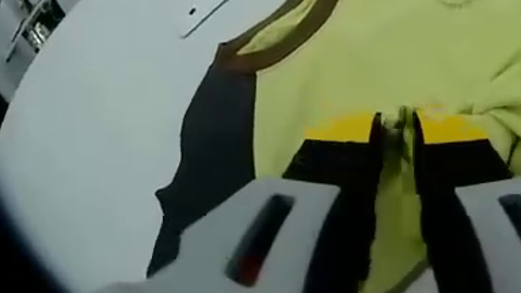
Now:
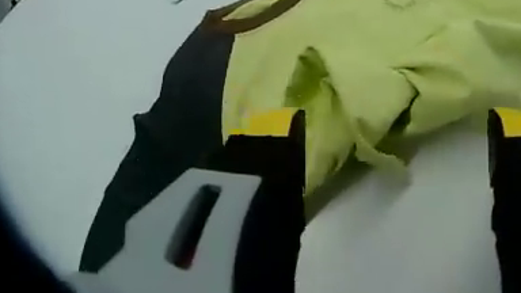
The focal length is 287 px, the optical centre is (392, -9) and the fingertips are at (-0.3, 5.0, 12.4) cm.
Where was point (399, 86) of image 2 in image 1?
[492, 133]
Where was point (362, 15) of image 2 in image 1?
[414, 22]
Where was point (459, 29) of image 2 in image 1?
out of view
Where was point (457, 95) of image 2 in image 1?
out of view
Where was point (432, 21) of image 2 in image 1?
[501, 18]
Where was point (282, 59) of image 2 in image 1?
[323, 96]
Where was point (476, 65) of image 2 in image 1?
out of view
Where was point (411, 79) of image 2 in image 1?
[506, 121]
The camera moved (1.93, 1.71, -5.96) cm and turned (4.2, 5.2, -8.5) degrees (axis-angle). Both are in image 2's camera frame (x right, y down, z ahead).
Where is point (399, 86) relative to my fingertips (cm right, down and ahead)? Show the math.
In image 1: (492, 133)
Lens distortion: too large to triangulate
Depth by eye ≈ 16.0 cm
Right of the camera ≈ 0.4 cm
Down from the camera ≈ 5.5 cm
Offset = (right, down, depth) − fingertips = (0.4, 5.5, 16.0) − (-0.3, 5.0, 12.4) = (0.7, 0.5, 3.6) cm
Between the fingers? no
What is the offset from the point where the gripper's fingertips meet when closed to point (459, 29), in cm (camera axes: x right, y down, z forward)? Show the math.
In image 1: out of view, so can't triangulate
Depth by eye ≈ 18.7 cm
Right of the camera = (x − centre x) × depth ÷ focal length = (459 − 392) × 18.7 ÷ 287 = 4.4 cm
Down from the camera = (y − centre y) × depth ÷ focal length = (29 − (-9)) × 18.7 ÷ 287 = 2.5 cm
Offset = (right, down, depth) − fingertips = (4.4, 2.5, 18.7) − (-0.3, 5.0, 12.4) = (4.7, -2.5, 6.3) cm
Between the fingers? no
